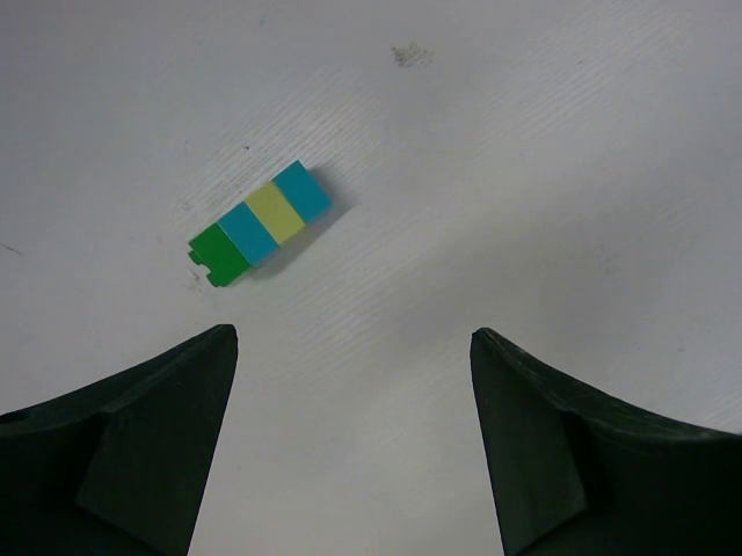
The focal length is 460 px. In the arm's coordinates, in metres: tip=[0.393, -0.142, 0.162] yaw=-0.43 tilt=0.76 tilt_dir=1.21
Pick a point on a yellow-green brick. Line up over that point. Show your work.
Yellow-green brick: pixel (269, 205)
Going straight down, the gripper lands at: (374, 282)
Offset right in the picture ~ -0.056 m
Offset up in the picture ~ 0.047 m
Picture right, in the arm's axes = (cos(yaw), sin(yaw)) = (cos(-0.43), sin(-0.43)) = (0.909, -0.417)
Picture up, in the arm's axes = (-sin(yaw), cos(yaw)) = (0.417, 0.909)
Move = offset right * picture right + offset up * picture up = -0.056 * (0.909, -0.417) + 0.047 * (0.417, 0.909) = (-0.031, 0.066) m
Target = tip + move = (0.393, -0.142) + (-0.031, 0.066) = (0.362, -0.076) m
Distance to move = sqrt((-0.031)**2 + 0.066**2) = 0.073 m
Lined up already (within 0.02 m)? 0.073 >= 0.02, so no
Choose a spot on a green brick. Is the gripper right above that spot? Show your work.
Green brick: pixel (215, 251)
Going straight down, the gripper lands at: (374, 282)
Offset right in the picture ~ -0.084 m
Offset up in the picture ~ 0.022 m
Picture right, in the arm's axes = (cos(yaw), sin(yaw)) = (cos(-0.43), sin(-0.43)) = (0.909, -0.417)
Picture up, in the arm's axes = (-sin(yaw), cos(yaw)) = (0.417, 0.909)
Move = offset right * picture right + offset up * picture up = -0.084 * (0.909, -0.417) + 0.022 * (0.417, 0.909) = (-0.067, 0.055) m
Target = tip + move = (0.393, -0.142) + (-0.067, 0.055) = (0.326, -0.087) m
Distance to move = sqrt((-0.067)**2 + 0.055**2) = 0.087 m
Lined up (within 0.02 m)? 0.087 >= 0.02, so no
